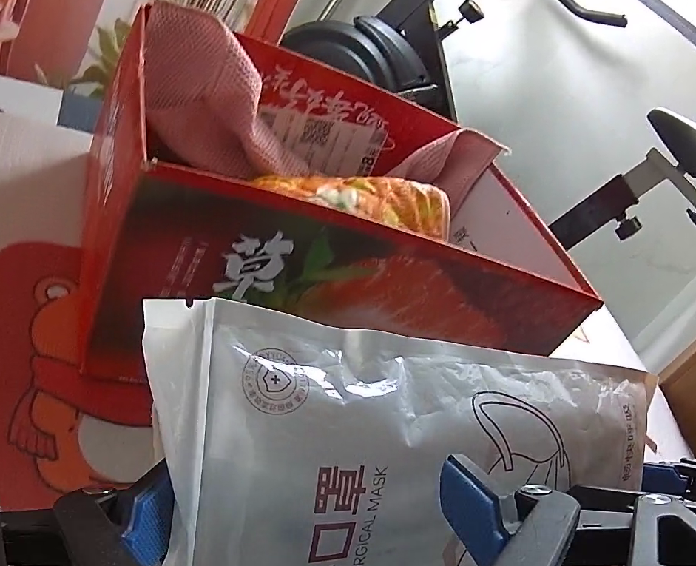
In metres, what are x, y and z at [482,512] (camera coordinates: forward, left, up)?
(0.111, -0.030, -0.049)

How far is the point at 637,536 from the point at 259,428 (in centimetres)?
9.4

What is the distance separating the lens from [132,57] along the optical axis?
288 mm

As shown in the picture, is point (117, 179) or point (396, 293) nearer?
point (117, 179)

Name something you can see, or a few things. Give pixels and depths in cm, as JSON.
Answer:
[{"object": "surgical mask pack", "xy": [387, 455], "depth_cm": 14.9}]

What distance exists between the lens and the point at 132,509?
3.76 inches

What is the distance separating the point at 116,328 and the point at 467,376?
0.516ft

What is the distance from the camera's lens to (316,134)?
1.474 ft

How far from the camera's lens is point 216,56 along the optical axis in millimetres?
344

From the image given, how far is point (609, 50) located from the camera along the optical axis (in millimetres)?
1110

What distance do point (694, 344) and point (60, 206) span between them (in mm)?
752

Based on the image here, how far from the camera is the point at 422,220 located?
16.09 inches

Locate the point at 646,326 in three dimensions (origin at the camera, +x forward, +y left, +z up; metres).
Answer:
(1.185, -0.718, -0.090)

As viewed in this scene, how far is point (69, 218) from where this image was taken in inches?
13.12

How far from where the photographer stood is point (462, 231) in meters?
0.44

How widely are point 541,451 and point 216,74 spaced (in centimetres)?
30.4

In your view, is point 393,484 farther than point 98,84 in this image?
No

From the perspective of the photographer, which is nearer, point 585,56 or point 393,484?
point 393,484
